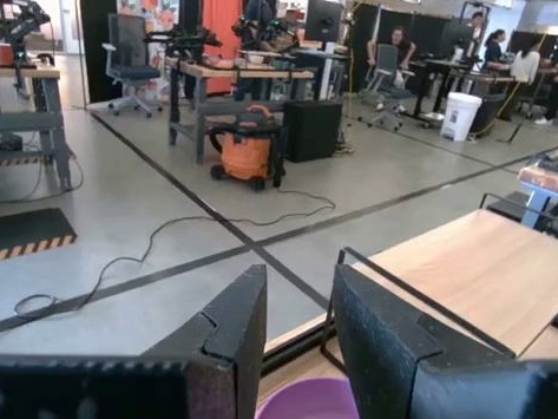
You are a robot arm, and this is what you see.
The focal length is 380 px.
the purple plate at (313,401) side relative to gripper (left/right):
Right.
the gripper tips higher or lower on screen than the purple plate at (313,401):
Higher.
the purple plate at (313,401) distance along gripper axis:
10.2 in.
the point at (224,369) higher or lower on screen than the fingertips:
Lower.
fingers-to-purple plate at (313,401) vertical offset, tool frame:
12.3 in down.
